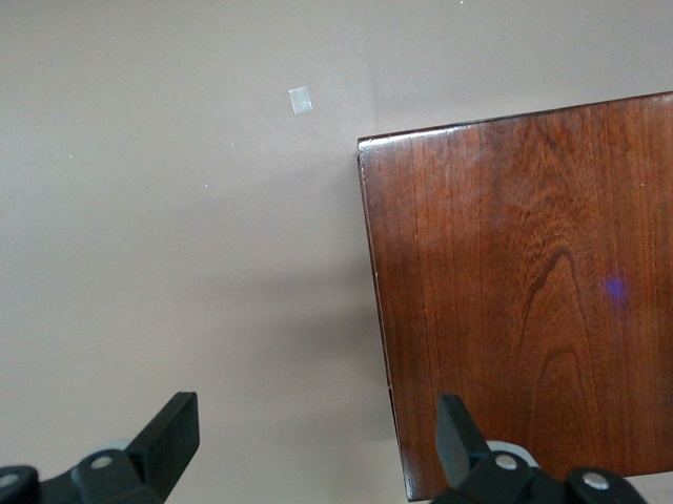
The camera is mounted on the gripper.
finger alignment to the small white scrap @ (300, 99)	4.1 cm to the left, then 23.1 cm up.
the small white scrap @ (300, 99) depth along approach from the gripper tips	37.4 cm.
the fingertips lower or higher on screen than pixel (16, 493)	Higher.
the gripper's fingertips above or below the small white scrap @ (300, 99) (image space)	Below.
